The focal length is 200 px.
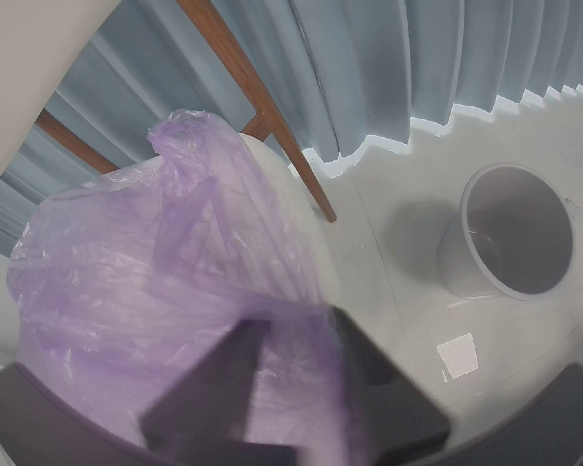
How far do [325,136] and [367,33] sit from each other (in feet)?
0.953

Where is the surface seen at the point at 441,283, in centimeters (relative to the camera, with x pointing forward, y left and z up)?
(41.8, -35.9, -13.0)

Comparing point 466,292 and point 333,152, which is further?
point 333,152

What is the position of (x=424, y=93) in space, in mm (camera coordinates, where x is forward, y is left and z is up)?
(467, -421, 421)

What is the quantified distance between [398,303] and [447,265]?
14.3 centimetres

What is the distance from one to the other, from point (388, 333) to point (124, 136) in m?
0.869

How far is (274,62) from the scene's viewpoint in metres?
0.369

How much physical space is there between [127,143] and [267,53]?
0.468 m

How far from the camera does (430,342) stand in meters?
0.383

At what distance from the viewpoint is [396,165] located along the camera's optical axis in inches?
22.49

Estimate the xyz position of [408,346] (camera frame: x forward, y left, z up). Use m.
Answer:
(0.399, -0.265, -0.267)

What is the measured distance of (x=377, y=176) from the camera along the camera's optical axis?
1.913 feet

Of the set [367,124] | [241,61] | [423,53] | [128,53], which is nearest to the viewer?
[241,61]

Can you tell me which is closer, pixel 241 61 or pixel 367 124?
pixel 241 61

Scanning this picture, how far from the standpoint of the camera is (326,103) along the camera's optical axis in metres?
0.434

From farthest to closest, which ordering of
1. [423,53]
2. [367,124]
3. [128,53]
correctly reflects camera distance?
[367,124]
[423,53]
[128,53]

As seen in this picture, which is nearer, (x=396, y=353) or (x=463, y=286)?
(x=463, y=286)

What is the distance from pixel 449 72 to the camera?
356 mm

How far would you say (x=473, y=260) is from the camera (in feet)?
0.734

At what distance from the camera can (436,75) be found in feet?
1.276

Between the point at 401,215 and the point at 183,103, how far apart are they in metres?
0.644

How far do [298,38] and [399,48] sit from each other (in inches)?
8.89

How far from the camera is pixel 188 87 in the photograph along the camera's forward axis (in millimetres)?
383
